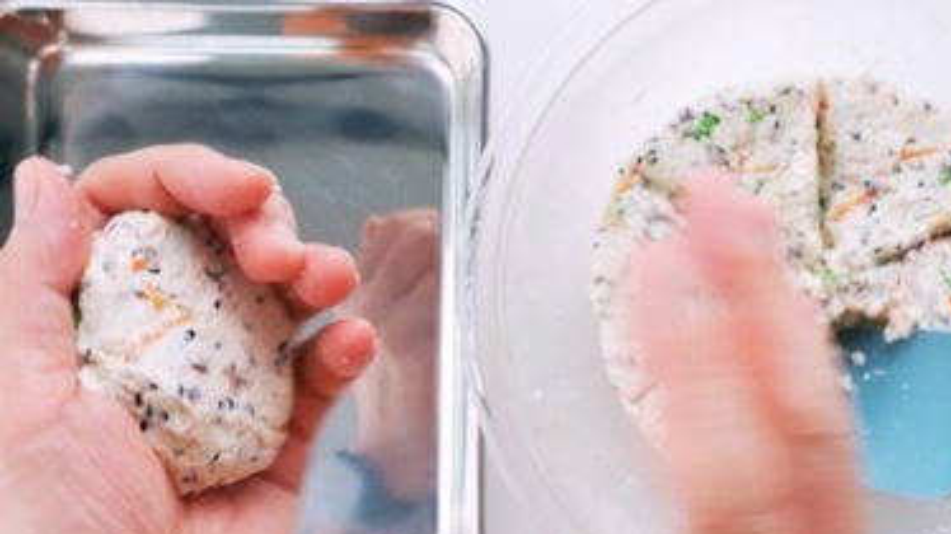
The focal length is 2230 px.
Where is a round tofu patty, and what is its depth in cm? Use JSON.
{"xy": [186, 347], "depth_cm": 59.3}
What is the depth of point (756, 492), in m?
0.440
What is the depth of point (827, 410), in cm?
44.7
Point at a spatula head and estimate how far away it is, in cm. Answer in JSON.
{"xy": [924, 410], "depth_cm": 60.5}
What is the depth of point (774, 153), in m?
0.625
